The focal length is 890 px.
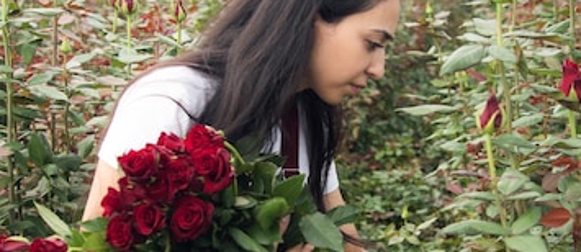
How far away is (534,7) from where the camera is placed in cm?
319

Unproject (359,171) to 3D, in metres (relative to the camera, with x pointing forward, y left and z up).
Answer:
(4.49, -0.35, -0.23)

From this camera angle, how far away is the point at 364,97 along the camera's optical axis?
173 inches

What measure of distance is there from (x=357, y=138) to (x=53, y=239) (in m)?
3.70

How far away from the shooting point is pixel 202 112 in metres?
1.65

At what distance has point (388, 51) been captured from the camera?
16.0ft

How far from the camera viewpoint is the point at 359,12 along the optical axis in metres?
1.70

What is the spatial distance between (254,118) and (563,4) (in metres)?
1.55

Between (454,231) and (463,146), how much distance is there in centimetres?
28

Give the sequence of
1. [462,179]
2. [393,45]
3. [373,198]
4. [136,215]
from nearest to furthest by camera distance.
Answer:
[136,215], [462,179], [373,198], [393,45]

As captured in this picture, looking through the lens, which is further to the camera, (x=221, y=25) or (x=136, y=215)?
(x=221, y=25)

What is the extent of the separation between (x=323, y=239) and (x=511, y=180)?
28 cm

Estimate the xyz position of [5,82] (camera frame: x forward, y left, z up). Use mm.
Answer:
(1977, 632, 96)

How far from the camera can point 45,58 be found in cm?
250

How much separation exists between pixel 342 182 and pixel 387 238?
1.00 metres

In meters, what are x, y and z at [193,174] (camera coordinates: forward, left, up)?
(1.14, 0.12, -0.06)

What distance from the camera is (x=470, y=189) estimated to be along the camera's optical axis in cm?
219

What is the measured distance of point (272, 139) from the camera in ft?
5.67

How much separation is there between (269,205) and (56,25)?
4.11 feet

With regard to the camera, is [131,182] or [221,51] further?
[221,51]

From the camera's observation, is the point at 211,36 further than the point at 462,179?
No

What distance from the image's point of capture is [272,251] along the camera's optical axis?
121 centimetres

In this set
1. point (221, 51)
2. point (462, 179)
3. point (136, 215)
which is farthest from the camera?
point (462, 179)
